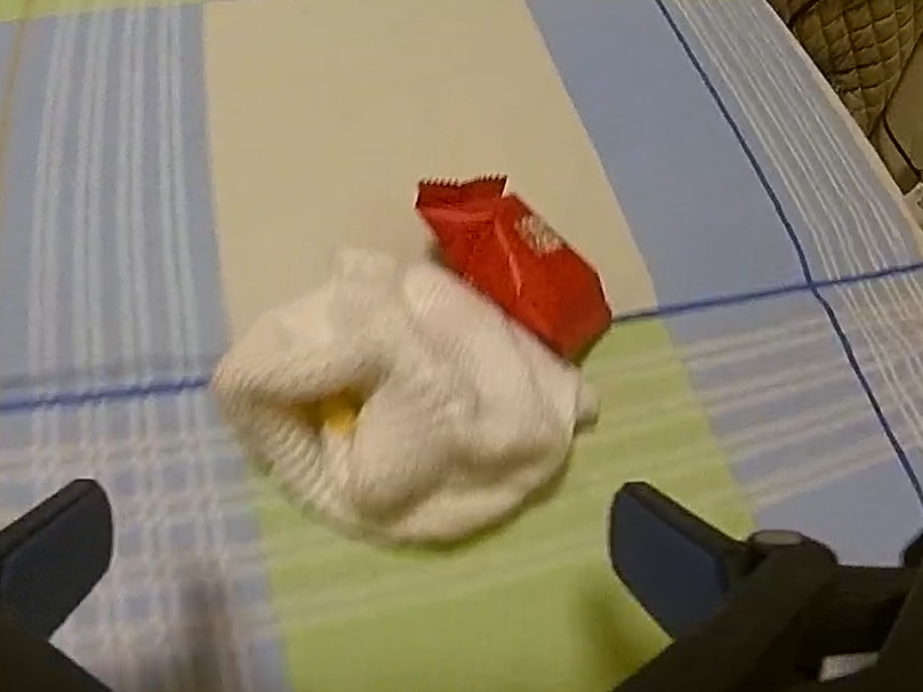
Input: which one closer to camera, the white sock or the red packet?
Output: the white sock
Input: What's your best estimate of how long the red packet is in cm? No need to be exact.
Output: 7 cm
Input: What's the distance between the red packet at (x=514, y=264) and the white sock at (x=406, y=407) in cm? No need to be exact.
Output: 7 cm
